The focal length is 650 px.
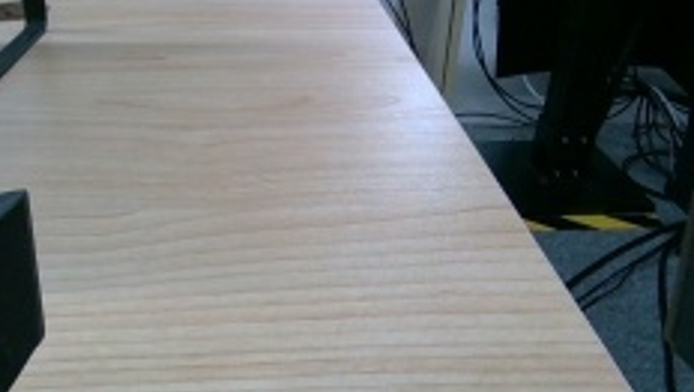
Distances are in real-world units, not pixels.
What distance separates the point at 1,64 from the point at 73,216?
0.161 metres

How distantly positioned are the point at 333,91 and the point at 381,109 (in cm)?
3.0

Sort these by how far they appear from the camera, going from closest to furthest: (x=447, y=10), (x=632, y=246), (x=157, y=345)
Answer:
(x=157, y=345), (x=632, y=246), (x=447, y=10)

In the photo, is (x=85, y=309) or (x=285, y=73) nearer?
(x=85, y=309)

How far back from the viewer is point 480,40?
70.14 inches

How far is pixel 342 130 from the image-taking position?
0.919 ft

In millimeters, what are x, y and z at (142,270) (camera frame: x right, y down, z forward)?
(-61, 22, 191)

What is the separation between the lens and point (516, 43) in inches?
53.86

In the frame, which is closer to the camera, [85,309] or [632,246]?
[85,309]

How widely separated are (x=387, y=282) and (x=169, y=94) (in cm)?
16.7

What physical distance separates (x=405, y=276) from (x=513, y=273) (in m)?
0.032

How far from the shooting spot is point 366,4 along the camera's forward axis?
1.492 feet

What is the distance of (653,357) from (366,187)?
3.415 ft

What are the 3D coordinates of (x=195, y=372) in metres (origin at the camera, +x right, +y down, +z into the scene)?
(-0.037, 0.043, 0.158)

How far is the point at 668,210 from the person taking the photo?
1.456 m

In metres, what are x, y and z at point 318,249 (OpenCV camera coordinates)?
(-0.009, 0.017, 0.204)

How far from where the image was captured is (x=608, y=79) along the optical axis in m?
1.321

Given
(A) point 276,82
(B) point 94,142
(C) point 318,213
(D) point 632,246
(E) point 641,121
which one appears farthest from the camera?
(E) point 641,121

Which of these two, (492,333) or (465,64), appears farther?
(465,64)

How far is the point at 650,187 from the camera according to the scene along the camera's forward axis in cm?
154.8

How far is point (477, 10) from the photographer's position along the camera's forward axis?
5.668 feet

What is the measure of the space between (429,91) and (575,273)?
41.51 inches

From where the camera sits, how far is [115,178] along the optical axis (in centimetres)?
23.7
